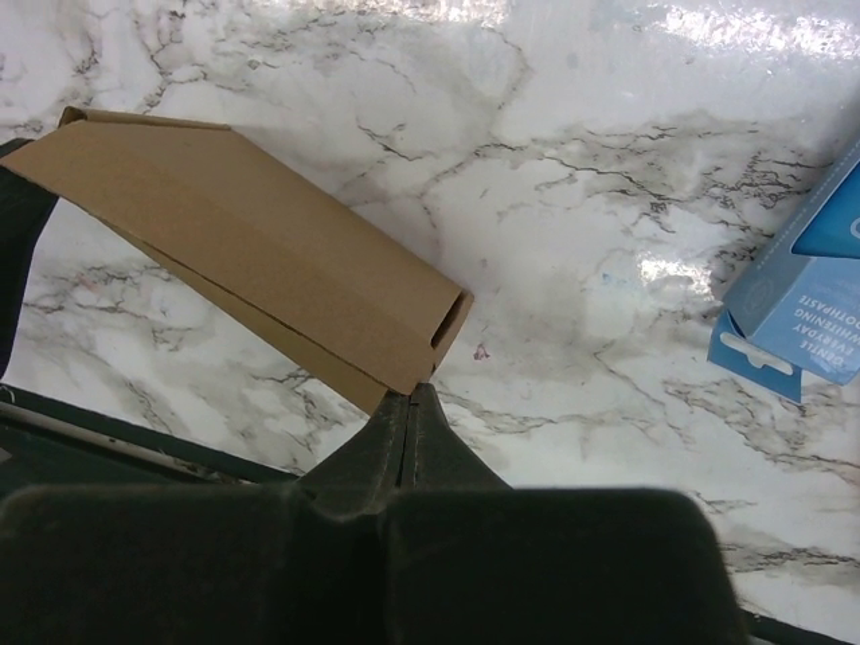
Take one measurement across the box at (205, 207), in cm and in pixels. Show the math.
Physical size ≈ 13.3 cm
Endpoints: (64, 111), (437, 364)
Size in pixels = √((437 − 64)² + (364 − 111)²) = 451 px
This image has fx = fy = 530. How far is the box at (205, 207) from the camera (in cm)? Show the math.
Distance from the camera = focal length × physical size / size in pixels = 530 × 13.3 / 451 = 15.6 cm
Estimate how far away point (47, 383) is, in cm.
33.1
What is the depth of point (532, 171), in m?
0.203
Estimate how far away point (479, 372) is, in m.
0.246
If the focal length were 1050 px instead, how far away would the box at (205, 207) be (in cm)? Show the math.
Distance from the camera = focal length × physical size / size in pixels = 1050 × 13.3 / 451 = 31.0 cm
